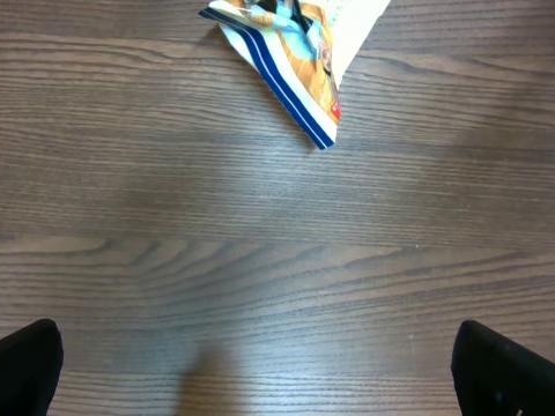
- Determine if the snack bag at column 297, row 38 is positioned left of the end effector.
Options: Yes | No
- No
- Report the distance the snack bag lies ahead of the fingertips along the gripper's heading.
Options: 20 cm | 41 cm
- 20 cm
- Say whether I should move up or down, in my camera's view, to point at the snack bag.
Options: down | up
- up
